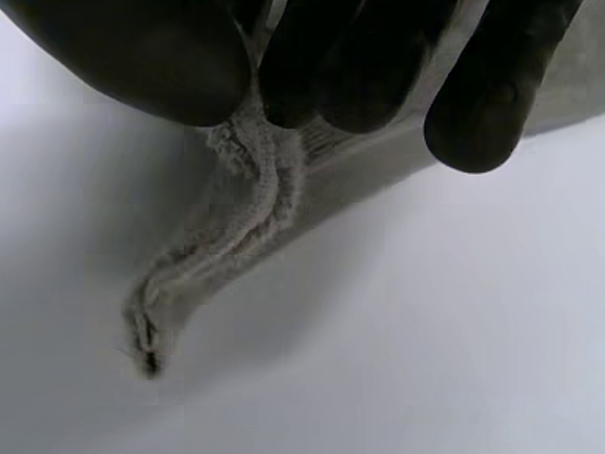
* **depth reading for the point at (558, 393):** 22.2cm
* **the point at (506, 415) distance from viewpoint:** 20.7cm
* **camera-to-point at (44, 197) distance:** 18.3cm
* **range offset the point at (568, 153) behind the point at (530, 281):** 5.9cm
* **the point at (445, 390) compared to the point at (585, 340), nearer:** The point at (445, 390)
